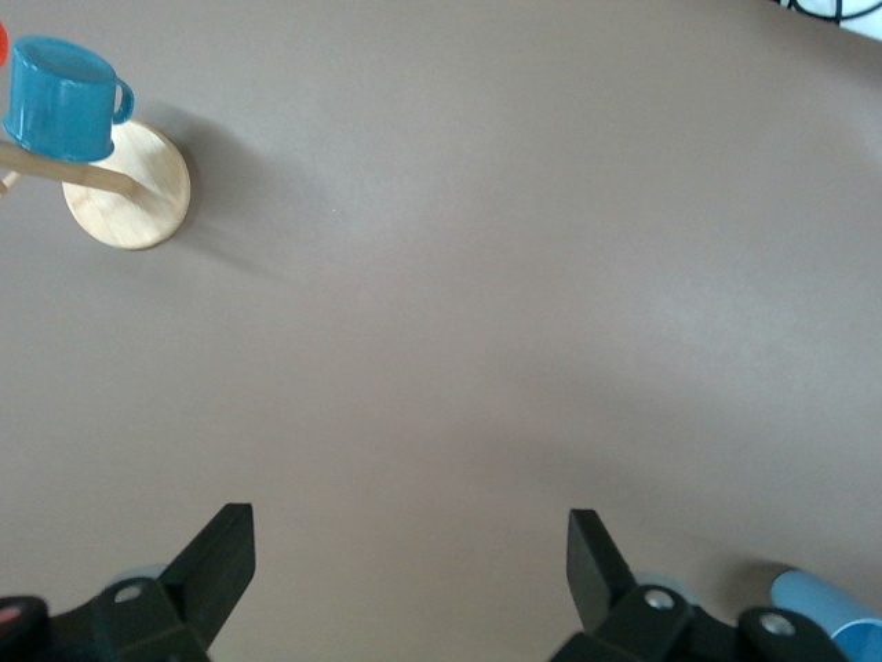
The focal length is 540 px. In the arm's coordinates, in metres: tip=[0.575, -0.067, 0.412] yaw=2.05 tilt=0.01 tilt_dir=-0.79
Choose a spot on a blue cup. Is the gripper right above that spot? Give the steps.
Blue cup: at (62, 116)
Going straight down, the gripper lands at: (440, 359)
Gap right in the picture ≈ -0.284 m
Gap up in the picture ≈ 0.215 m
Picture right, in the arm's axes = (cos(yaw), sin(yaw)) = (cos(2.05), sin(2.05)) = (-0.461, 0.887)
Picture up, in the arm's axes = (-sin(yaw), cos(yaw)) = (-0.887, -0.461)
Move = gap right × picture right + gap up × picture up = -0.284 × (-0.461, 0.887) + 0.215 × (-0.887, -0.461) = (-0.060, -0.351) m
New position = tip + move = (0.575, -0.067) + (-0.060, -0.351) = (0.515, -0.418) m
Distance to move = √((-0.060)² + (-0.351)²) = 0.356 m
Lined up (within 0.02 m)? 0.356 ≥ 0.02, so no
